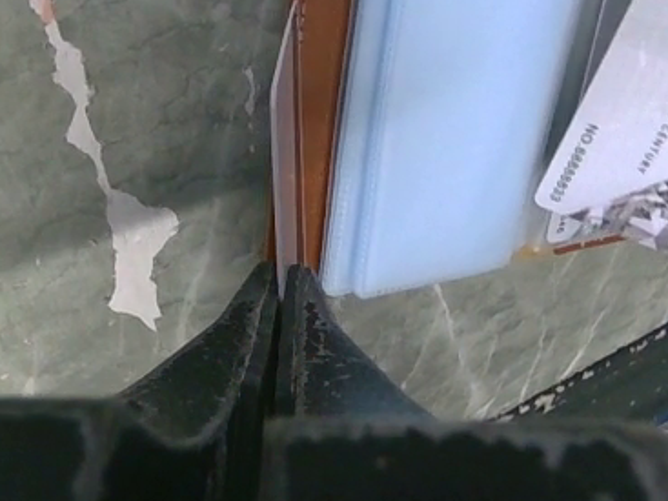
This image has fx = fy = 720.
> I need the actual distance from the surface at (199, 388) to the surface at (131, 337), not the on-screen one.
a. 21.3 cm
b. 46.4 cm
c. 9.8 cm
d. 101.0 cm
c. 9.8 cm
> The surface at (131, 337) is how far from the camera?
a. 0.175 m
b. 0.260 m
a. 0.175 m
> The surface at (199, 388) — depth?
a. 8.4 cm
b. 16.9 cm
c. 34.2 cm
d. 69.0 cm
a. 8.4 cm
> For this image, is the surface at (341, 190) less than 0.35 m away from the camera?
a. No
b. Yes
b. Yes
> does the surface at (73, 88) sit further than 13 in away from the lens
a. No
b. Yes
a. No
